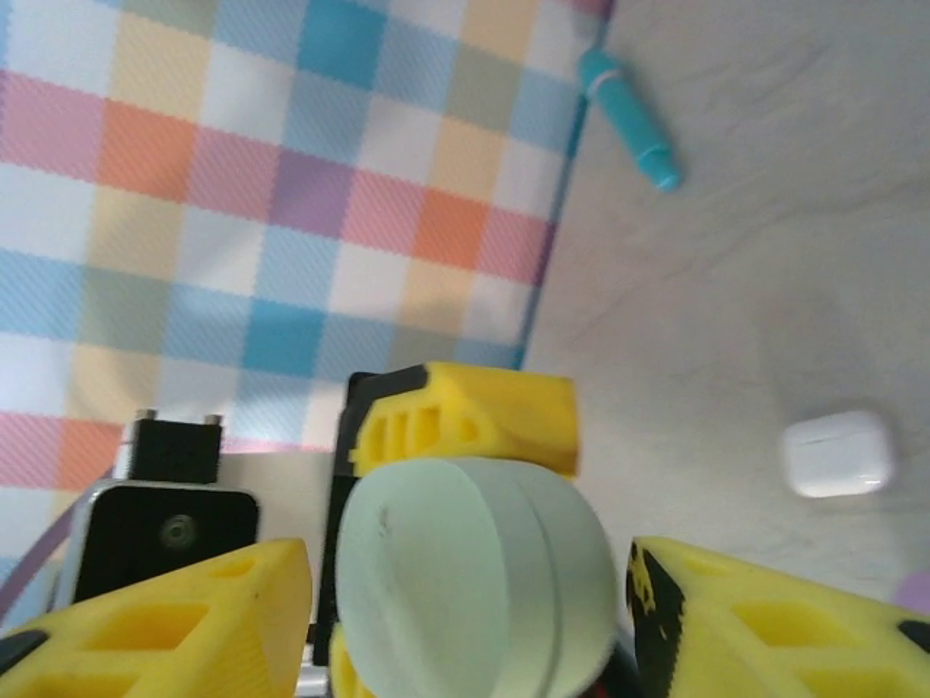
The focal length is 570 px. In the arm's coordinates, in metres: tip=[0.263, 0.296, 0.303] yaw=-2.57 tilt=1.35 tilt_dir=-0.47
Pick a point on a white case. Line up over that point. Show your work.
White case: at (836, 452)
Spot straight below the gripper: (467, 566)
Offset right in the image ≈ -0.102 m, after correcting for the viewing angle (in raw pixels, the point is right of the landing spot)
Offset up in the image ≈ 0.095 m
Image right, in the arm's axes = (cos(yaw), sin(yaw)) = (cos(-2.57), sin(-2.57)) = (-0.841, -0.541)
Image up, in the arm's axes = (-sin(yaw), cos(yaw)) = (0.541, -0.841)
Move = offset right × image right + offset up × image up = -0.102 × (-0.841, -0.541) + 0.095 × (0.541, -0.841) = (0.137, -0.025) m
Target = tip + move = (0.263, 0.296) + (0.137, -0.025) = (0.400, 0.271) m
Distance to move = √(0.137² + (-0.025)²) = 0.139 m
Lined up already (within 0.02 m)? 0.139 ≥ 0.02, so no
